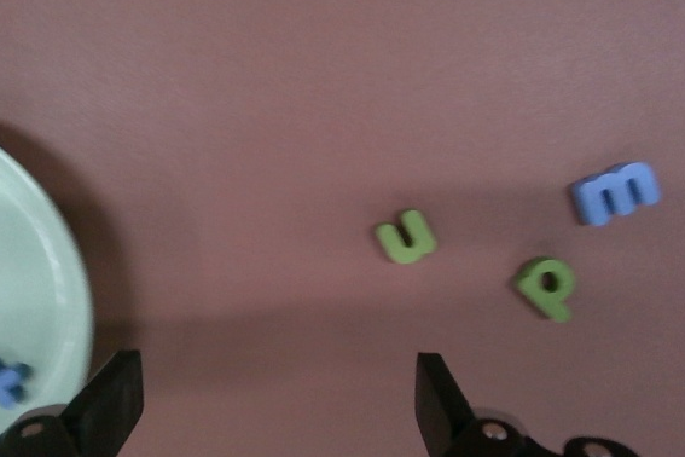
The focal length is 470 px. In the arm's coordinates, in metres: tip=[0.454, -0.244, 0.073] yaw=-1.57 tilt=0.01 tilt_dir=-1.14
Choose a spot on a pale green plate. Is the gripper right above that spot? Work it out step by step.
Pale green plate: at (3, 281)
Spot straight below the gripper: (287, 307)
Offset right in the image ~ -0.146 m
Offset up in the image ~ 0.018 m
Image right, in the arm's axes = (cos(yaw), sin(yaw)) = (cos(-1.57), sin(-1.57)) = (0.001, -1.000)
Image up, in the arm's axes = (-sin(yaw), cos(yaw)) = (1.000, 0.001)
Move = offset right * image right + offset up * image up = -0.146 * (0.001, -1.000) + 0.018 * (1.000, 0.001) = (0.018, 0.146) m
Target = tip + move = (0.454, -0.244) + (0.018, 0.146) = (0.472, -0.098) m
Distance to move = sqrt(0.018**2 + 0.146**2) = 0.147 m
Lined up (within 0.02 m)? 0.147 >= 0.02, so no
